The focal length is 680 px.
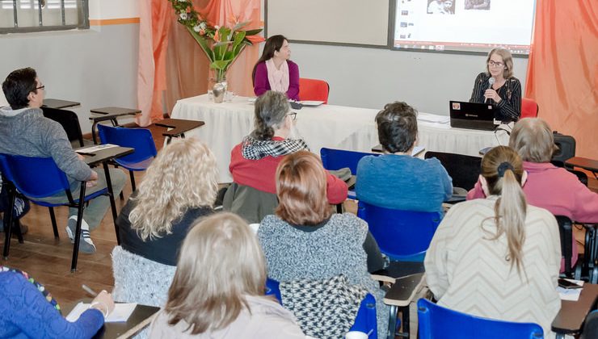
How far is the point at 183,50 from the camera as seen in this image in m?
8.86

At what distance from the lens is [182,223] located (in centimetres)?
252

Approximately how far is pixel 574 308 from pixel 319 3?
18.7 feet

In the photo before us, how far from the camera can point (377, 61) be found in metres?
7.30

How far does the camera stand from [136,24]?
7957 millimetres

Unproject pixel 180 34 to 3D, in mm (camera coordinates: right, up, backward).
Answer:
(-1520, 1738, -8727)

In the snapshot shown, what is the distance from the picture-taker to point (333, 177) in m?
3.43

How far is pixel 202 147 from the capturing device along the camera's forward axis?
2.71m

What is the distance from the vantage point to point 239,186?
3.58 metres

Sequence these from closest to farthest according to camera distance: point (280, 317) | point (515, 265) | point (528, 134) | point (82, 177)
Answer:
point (280, 317) → point (515, 265) → point (528, 134) → point (82, 177)

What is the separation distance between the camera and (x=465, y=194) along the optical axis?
3.48 metres

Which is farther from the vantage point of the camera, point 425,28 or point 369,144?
point 425,28

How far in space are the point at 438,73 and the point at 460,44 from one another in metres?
0.36

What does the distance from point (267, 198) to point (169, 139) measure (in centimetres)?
223

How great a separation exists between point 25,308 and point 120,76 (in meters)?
6.34

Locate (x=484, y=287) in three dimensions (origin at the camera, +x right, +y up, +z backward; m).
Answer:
(0.61, -0.39, -2.24)

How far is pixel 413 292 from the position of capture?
2.43m

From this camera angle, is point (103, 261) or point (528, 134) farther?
point (103, 261)

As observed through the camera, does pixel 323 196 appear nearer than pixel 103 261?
Yes

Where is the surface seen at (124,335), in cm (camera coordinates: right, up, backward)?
(-52, -49, -202)

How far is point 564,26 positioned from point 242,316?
220 inches

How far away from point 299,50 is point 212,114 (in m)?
2.25

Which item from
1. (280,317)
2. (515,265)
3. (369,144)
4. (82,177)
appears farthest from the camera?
(369,144)
